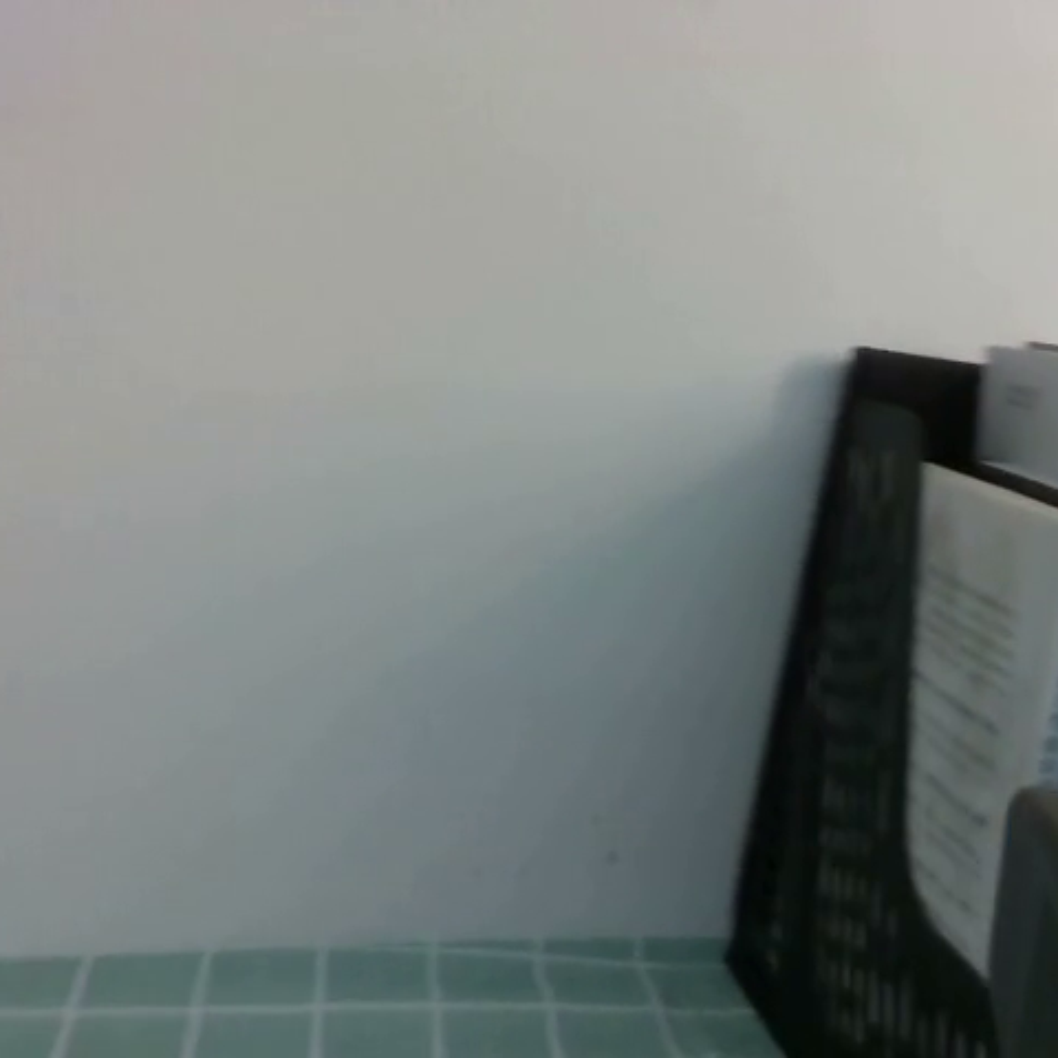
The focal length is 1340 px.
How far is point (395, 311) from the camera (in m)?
0.55
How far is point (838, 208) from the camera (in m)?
0.57
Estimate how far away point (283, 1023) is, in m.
0.54
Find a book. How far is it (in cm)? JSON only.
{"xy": [1012, 567], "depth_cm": 42.4}
